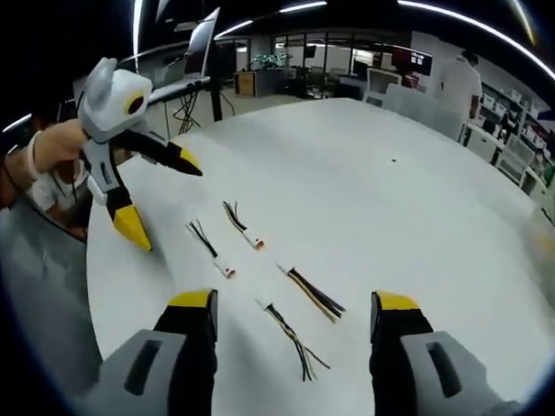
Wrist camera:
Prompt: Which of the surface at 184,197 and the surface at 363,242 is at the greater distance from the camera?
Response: The surface at 184,197.

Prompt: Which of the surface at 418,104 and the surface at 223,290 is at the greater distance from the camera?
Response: The surface at 418,104.

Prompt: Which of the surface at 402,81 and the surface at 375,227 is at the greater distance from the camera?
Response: The surface at 402,81.

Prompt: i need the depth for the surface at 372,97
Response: Approx. 192.0 cm.

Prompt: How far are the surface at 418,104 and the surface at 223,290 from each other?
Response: Approx. 107.1 cm.

